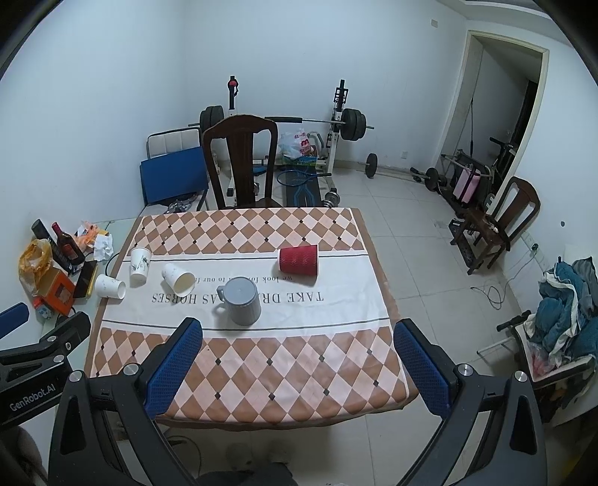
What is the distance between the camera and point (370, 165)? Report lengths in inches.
92.5 inches, roughly.

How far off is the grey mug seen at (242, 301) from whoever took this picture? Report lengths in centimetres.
About 45.4 centimetres from the camera.

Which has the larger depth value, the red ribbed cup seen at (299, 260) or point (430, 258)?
It's point (430, 258).

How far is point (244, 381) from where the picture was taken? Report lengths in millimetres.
Close to 428 millimetres.

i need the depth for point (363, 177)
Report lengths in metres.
Its depth is about 2.429 metres.

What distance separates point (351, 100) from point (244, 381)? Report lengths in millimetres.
Just about 2427 millimetres.

